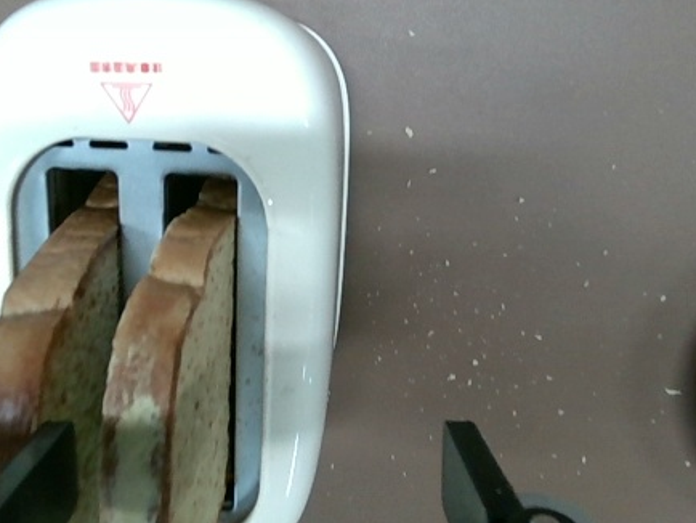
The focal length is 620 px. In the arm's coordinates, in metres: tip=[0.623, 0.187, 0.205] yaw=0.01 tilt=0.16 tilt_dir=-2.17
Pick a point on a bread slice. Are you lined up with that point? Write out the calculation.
Bread slice: at (169, 377)
Spot straight below the gripper: (284, 346)
Gap right in the picture ≈ -0.020 m
Gap up in the picture ≈ 0.024 m (measured parallel to the ground, though from here the point appears below the landing spot)
Picture right, in the arm's axes = (cos(yaw), sin(yaw)) = (cos(0.01), sin(0.01)) = (1.000, 0.010)
Picture up, in the arm's axes = (-sin(yaw), cos(yaw)) = (-0.010, 1.000)
Move = gap right × picture right + gap up × picture up = -0.020 × (1.000, 0.010) + 0.024 × (-0.010, 1.000) = (-0.020, 0.024) m
Target = tip + move = (0.623, 0.187) + (-0.020, 0.024) = (0.603, 0.211) m
Distance to move = √((-0.020)² + 0.024²) = 0.031 m
Lined up (within 0.02 m)? 0.031 ≥ 0.02, so no
